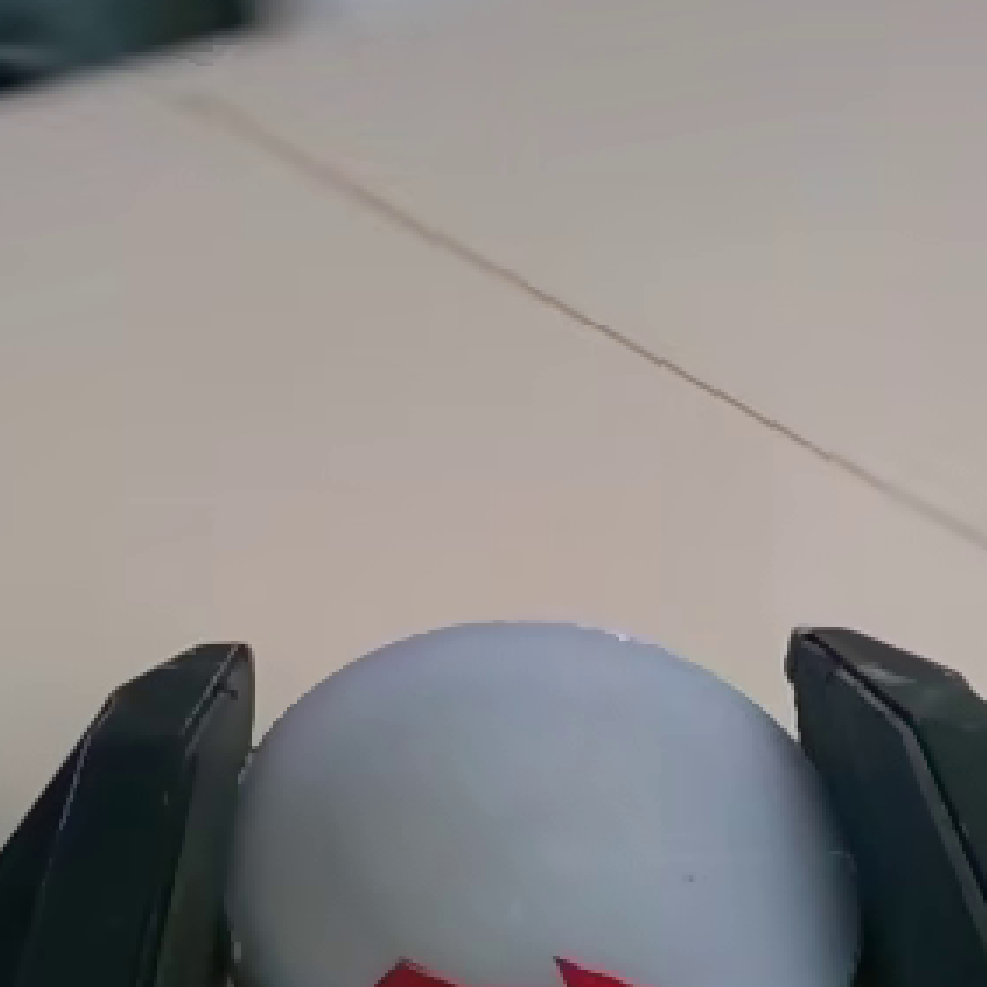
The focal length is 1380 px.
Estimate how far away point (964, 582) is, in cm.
48.2
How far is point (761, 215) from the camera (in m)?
0.716
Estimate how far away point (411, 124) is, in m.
0.809
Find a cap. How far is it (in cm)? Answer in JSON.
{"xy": [540, 901], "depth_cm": 10.4}
